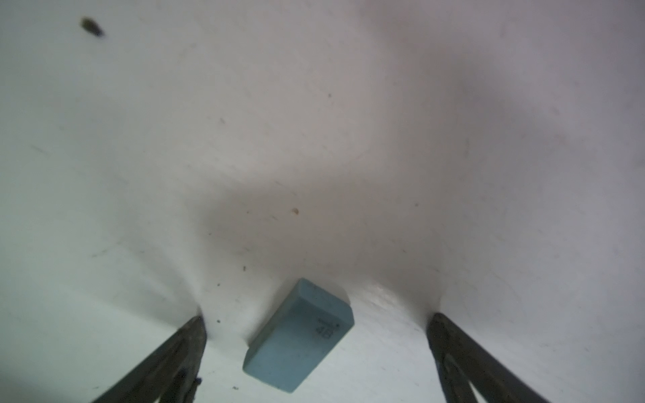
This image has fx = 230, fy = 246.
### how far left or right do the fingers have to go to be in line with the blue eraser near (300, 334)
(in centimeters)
0.7 cm to the left.

